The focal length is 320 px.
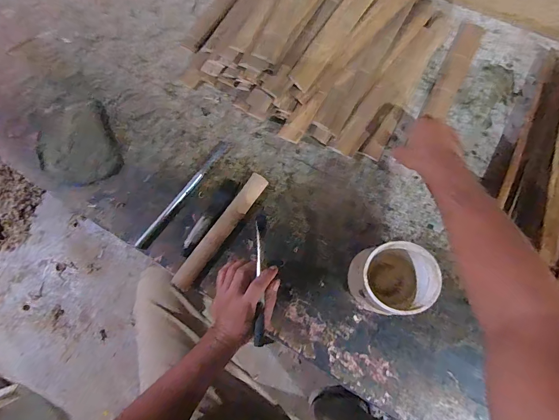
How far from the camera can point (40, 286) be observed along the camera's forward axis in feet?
3.36

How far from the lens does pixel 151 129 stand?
1.984 ft

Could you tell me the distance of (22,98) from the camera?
630 mm

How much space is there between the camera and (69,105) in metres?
0.62

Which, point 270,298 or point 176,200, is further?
point 176,200

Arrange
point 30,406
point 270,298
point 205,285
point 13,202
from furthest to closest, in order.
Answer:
point 13,202
point 30,406
point 205,285
point 270,298

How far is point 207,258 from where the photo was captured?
0.54 metres

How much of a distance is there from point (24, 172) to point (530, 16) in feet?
3.27

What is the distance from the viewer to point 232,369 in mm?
567

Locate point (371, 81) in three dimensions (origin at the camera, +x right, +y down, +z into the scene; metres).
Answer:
(0.168, -0.238, 0.613)

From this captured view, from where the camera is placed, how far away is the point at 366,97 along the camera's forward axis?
0.61 metres

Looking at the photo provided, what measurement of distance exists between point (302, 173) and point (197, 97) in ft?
0.84

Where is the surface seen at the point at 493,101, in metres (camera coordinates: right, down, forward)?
(0.393, -0.200, 0.625)

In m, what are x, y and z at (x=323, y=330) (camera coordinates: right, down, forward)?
(0.068, 0.191, 0.519)

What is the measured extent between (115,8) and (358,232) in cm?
70.2

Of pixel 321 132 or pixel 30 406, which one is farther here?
pixel 30 406

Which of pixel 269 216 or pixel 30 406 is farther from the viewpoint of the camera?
pixel 30 406

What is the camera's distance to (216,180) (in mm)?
580

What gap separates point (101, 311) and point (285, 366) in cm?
62.0

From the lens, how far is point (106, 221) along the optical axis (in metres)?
0.56

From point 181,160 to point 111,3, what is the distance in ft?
1.38

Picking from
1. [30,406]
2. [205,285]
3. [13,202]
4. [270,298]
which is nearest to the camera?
[270,298]

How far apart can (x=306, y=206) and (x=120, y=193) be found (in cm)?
34.1
